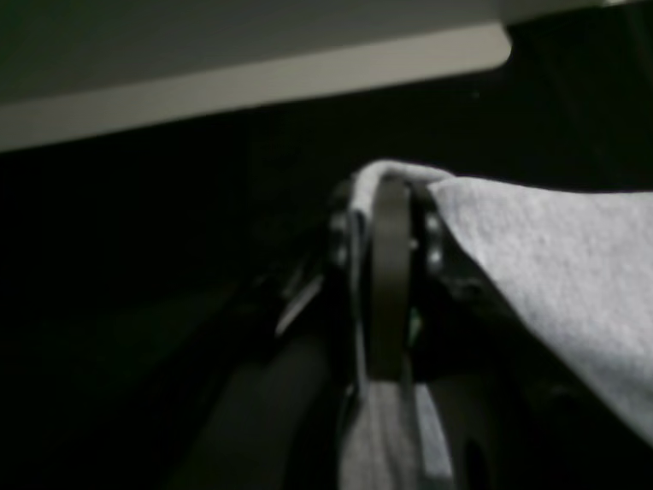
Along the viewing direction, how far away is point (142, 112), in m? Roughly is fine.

I'd say 0.42 m.

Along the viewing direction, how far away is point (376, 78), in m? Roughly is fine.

I'd say 0.40 m.

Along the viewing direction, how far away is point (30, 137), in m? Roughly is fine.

I'd say 0.43 m.

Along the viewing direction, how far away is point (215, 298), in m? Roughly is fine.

I'd say 0.31 m.

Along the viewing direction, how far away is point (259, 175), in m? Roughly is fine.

I'd say 0.36 m.

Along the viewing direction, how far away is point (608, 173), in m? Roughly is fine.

I'd say 0.31 m.

